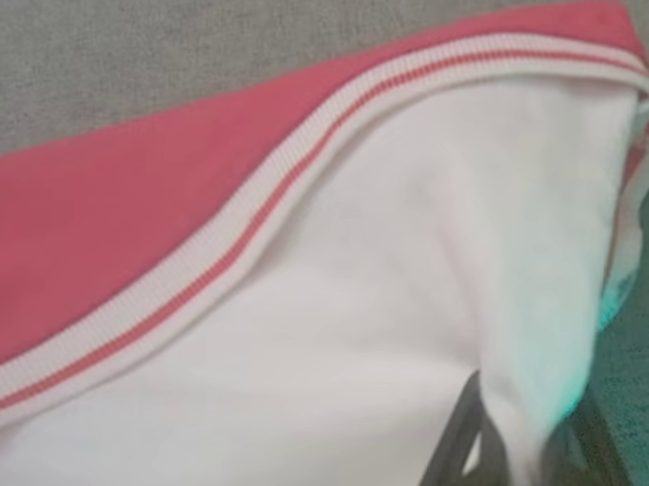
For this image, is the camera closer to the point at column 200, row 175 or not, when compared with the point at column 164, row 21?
Yes.
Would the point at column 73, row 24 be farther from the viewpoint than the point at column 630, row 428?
Yes.
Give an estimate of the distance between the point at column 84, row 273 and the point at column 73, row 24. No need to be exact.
0.09 meters.
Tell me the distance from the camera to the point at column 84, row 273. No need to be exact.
0.18 meters.
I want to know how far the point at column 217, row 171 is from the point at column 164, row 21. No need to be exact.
0.06 meters.
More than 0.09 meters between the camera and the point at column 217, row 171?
Yes.
